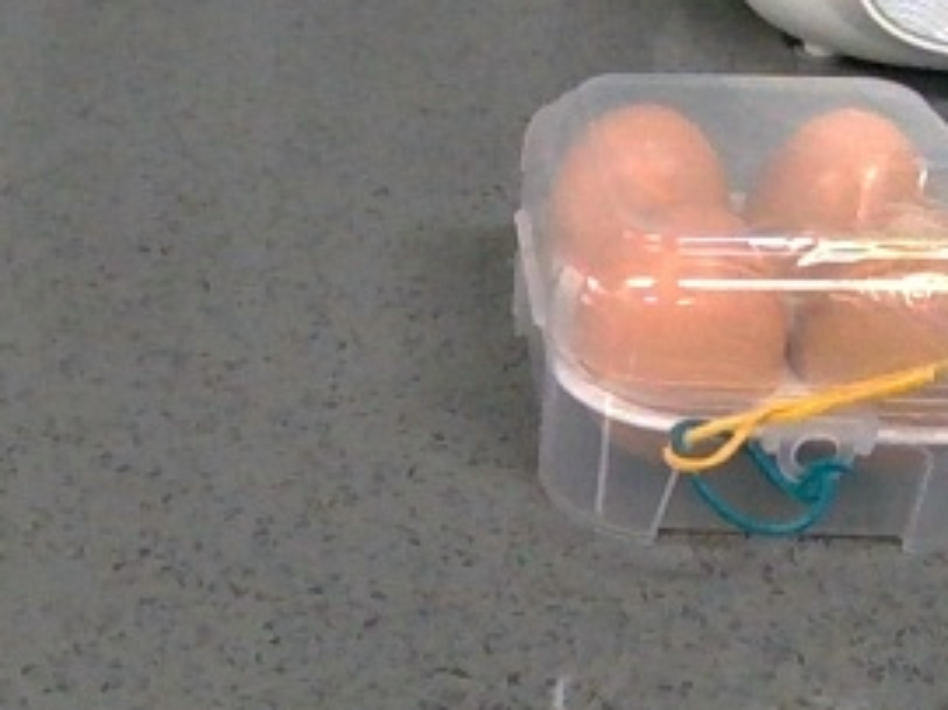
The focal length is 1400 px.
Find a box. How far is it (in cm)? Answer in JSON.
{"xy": [788, 306], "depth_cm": 26.7}
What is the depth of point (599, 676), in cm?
25.4
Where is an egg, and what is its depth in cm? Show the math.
Location: (848, 166)
Endpoints: (760, 171), (921, 171)
Span in pixels = 921 - 760 = 161 px
True span ≈ 3.4 cm
Distance from the camera = focal length · true span / span in pixels = 1400 · 3.4 / 161 = 29.6 cm
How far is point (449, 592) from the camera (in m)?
0.272
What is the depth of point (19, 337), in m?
0.343
